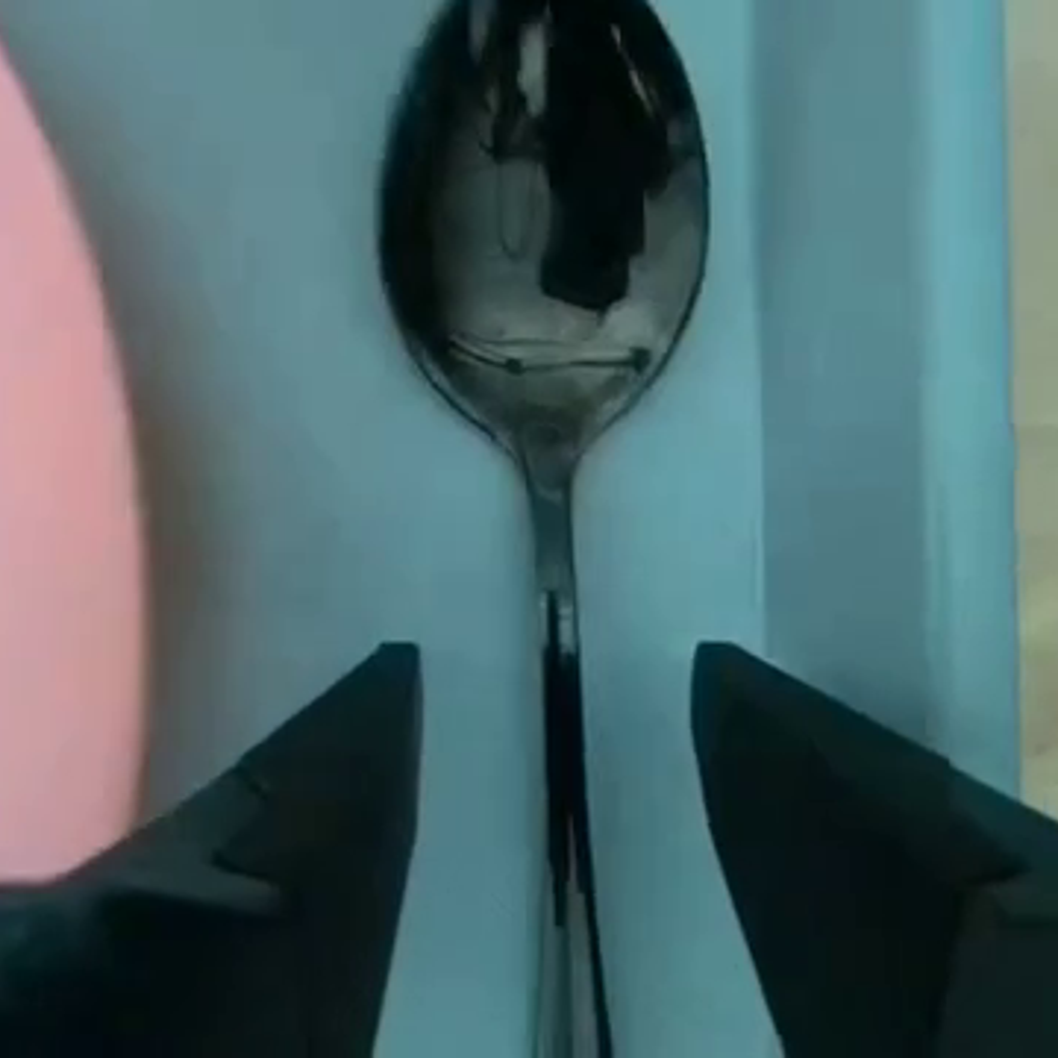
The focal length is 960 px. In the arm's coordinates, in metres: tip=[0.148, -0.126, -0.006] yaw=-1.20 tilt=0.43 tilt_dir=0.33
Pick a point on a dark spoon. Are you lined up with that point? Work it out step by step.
Dark spoon: pixel (548, 204)
Going straight down, the gripper lands at: (563, 688)
Offset right in the image ≈ -0.002 m
Offset up in the image ≈ 0.056 m
Image right, in the arm's axes = (cos(yaw), sin(yaw)) = (cos(-1.20), sin(-1.20)) = (0.362, -0.932)
Image up, in the arm's axes = (-sin(yaw), cos(yaw)) = (0.932, 0.362)
Move = offset right * image right + offset up * image up = -0.002 * (0.362, -0.932) + 0.056 * (0.932, 0.362) = (0.051, 0.022) m
Target = tip + move = (0.148, -0.126) + (0.051, 0.022) = (0.199, -0.104) m
Length of the move = sqrt(0.051^2 + 0.022^2) = 0.056 m
Lined up (within 0.02 m)? 0.056 >= 0.02, so no
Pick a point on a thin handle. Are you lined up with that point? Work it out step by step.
Thin handle: pixel (551, 636)
Going straight down, the gripper lands at: (563, 688)
Offset right in the image ≈ -0.001 m
Offset up in the image ≈ 0.006 m
Image right, in the arm's axes = (cos(yaw), sin(yaw)) = (cos(-1.20), sin(-1.20)) = (0.362, -0.932)
Image up, in the arm's axes = (-sin(yaw), cos(yaw)) = (0.932, 0.362)
Move = offset right * image right + offset up * image up = -0.001 * (0.362, -0.932) + 0.006 * (0.932, 0.362) = (0.005, 0.003) m
Target = tip + move = (0.148, -0.126) + (0.005, 0.003) = (0.153, -0.123) m
Length of the move = sqrt(0.005^2 + 0.003^2) = 0.006 m
Lined up (within 0.02 m)? 0.006 < 0.02, so yes
